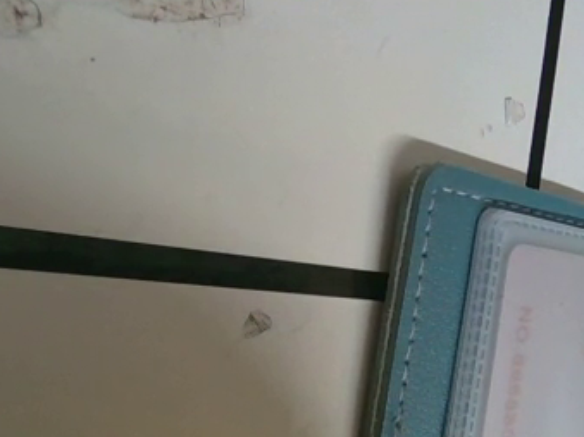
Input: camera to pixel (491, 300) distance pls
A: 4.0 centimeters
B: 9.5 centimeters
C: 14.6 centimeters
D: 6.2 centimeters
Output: B
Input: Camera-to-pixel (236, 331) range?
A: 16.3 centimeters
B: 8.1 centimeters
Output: B
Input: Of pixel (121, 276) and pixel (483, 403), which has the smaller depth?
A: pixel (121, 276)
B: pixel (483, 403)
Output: A
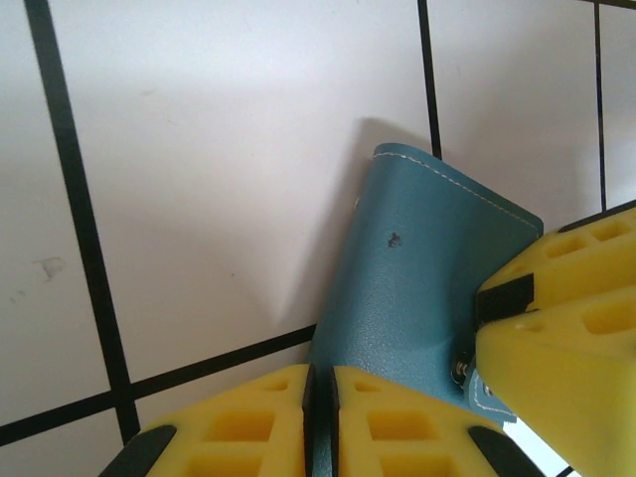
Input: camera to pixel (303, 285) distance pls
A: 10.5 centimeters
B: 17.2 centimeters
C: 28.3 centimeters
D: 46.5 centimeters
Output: A
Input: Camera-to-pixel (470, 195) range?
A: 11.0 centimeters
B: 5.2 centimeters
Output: A
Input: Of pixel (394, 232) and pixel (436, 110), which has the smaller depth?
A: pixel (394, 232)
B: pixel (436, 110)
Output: A
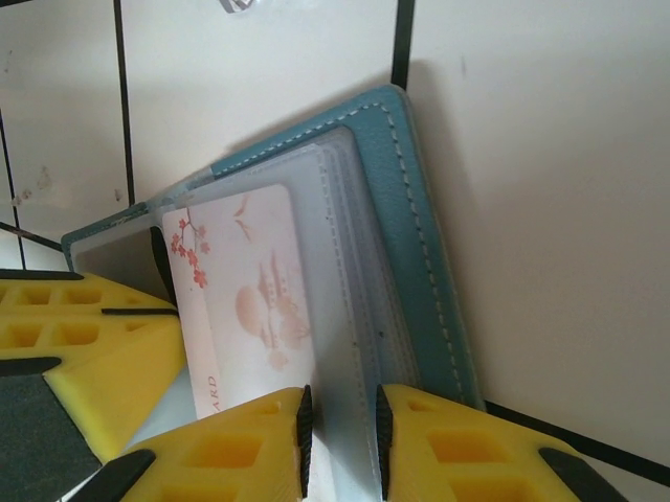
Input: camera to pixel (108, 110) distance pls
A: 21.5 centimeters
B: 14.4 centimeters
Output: B
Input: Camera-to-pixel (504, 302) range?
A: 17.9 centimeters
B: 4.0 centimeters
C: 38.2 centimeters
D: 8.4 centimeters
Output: D
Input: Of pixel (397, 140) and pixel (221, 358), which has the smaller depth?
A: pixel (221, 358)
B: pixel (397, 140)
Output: B
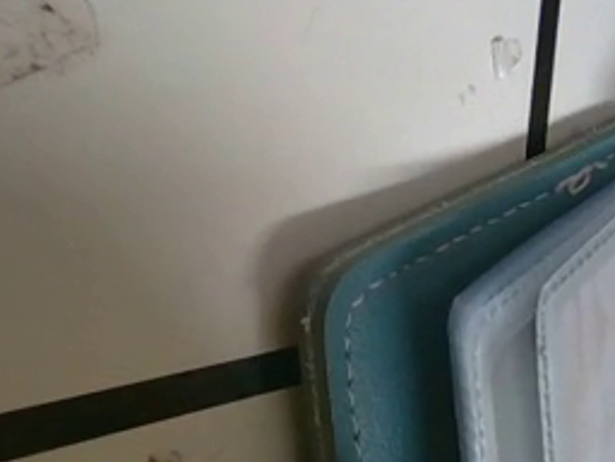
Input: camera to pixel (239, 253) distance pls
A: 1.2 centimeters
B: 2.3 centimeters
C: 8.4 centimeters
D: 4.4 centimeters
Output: C
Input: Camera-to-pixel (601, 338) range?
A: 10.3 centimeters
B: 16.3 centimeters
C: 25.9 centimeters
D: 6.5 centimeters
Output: A
